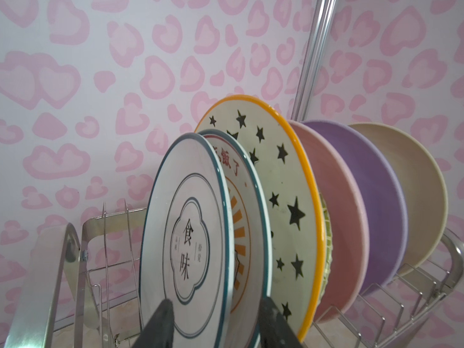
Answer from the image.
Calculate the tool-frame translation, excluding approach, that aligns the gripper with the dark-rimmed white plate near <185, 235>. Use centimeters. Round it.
left by 3, then down by 3
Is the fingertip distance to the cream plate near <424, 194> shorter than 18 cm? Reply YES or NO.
NO
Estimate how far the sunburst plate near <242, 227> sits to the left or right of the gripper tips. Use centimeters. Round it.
right by 2
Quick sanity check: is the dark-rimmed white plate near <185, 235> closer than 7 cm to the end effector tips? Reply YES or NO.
NO
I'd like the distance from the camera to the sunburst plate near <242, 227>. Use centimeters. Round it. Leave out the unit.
16
